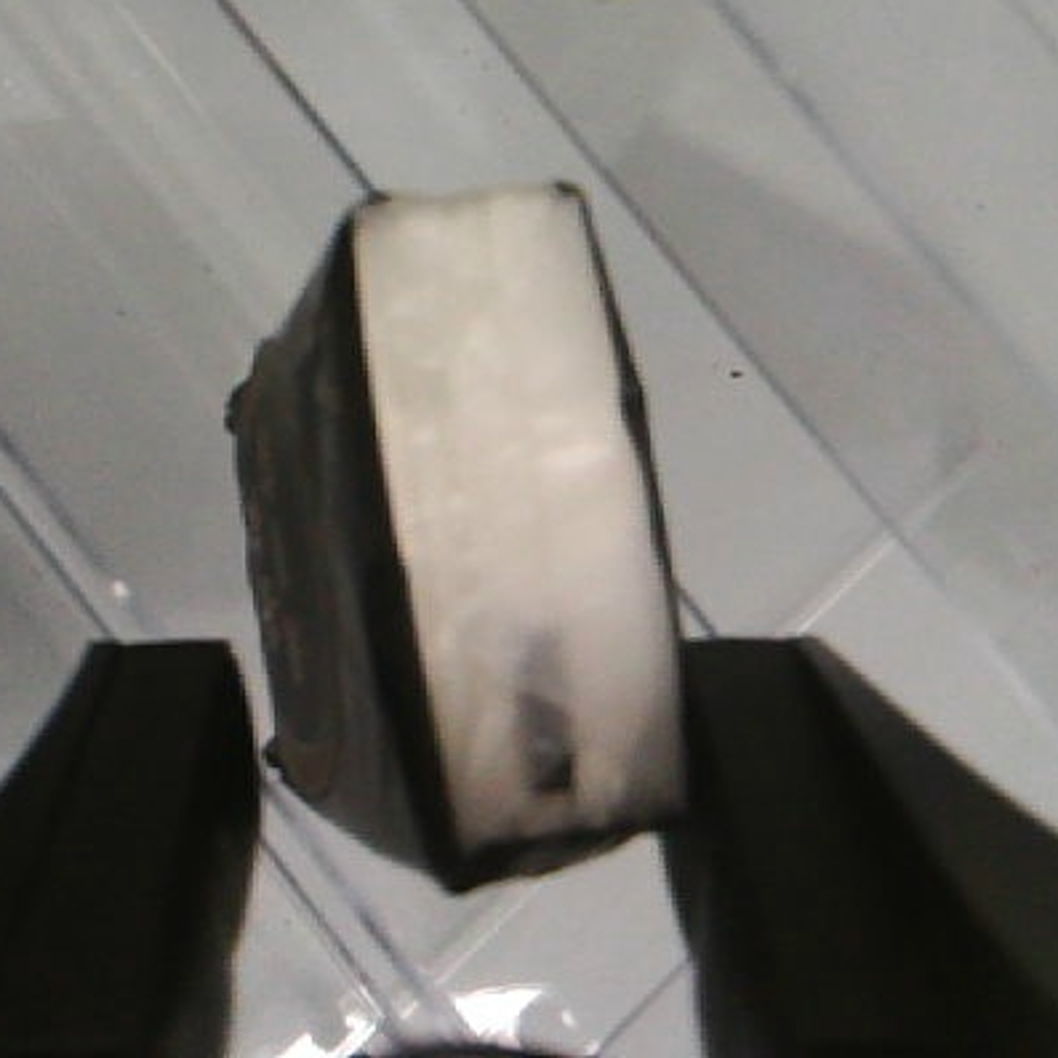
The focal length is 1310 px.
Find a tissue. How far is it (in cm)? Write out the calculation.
Pixel: (489, 473)
Edge pixels: (411, 197), (497, 882)
Apparent size = sqrt((497 - 411)**2 + (882 - 197)**2) = 690 px
Physical size ~ 5.4 cm
Distance from the camera = focal length * physical size / apparent size = 1310 * 5.4 / 690 = 10.3 cm
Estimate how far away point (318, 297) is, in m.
0.113
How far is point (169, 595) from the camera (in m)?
0.247
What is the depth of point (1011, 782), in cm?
27.8
